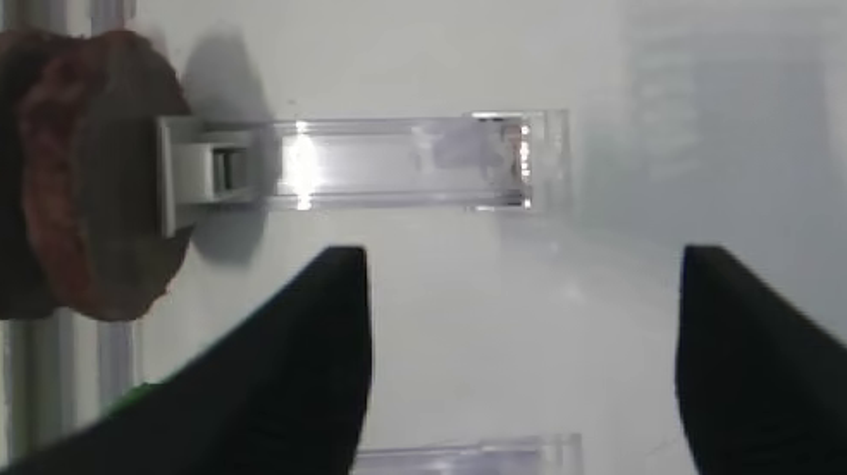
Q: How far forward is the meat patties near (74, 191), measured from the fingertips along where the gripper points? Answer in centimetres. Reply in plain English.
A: Roughly 10.3 centimetres.
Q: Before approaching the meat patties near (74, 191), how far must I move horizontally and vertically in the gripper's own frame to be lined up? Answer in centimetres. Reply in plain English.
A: It's 12.1 centimetres to the left and 3.2 centimetres down.
